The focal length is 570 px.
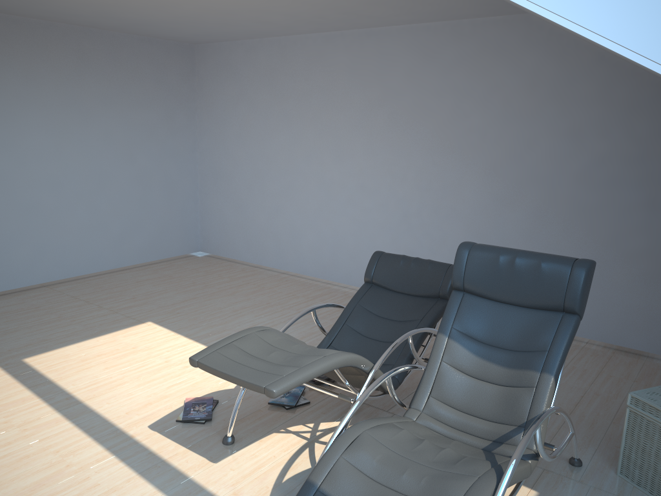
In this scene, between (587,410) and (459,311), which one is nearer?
(459,311)

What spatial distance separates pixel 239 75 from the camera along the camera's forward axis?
741cm

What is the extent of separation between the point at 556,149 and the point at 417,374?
2.43 m

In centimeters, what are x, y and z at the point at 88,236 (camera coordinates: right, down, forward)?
(-295, -14, 698)

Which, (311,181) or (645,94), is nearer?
(645,94)

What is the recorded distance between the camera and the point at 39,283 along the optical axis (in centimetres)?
657

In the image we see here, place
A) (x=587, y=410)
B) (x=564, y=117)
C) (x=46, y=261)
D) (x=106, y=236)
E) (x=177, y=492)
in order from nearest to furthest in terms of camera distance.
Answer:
(x=177, y=492), (x=587, y=410), (x=564, y=117), (x=46, y=261), (x=106, y=236)

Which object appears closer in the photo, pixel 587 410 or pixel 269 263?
pixel 587 410

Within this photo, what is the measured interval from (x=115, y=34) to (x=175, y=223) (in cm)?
252

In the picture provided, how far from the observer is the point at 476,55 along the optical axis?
217 inches

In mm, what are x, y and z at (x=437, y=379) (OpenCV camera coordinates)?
(586, 716, 3120)

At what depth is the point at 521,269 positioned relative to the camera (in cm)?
312

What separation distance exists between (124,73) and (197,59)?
1.16 meters

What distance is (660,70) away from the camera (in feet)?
7.11

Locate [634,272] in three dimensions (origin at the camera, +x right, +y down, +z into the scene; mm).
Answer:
(2637, 210, 4960)

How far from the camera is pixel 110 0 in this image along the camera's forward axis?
5093mm

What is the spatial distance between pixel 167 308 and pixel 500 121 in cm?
383

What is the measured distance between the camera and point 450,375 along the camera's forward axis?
3104mm

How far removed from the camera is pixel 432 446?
8.54 feet

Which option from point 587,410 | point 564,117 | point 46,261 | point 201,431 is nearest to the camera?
point 201,431

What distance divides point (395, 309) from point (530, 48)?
9.32 feet

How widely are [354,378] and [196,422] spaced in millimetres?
1086

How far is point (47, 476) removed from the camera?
3110mm
